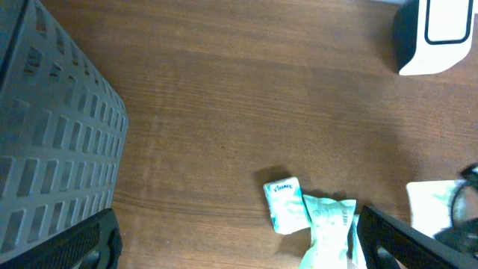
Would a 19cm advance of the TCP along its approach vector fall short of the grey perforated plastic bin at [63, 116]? Nope.
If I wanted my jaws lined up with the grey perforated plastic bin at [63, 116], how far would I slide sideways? 151mm to the left.
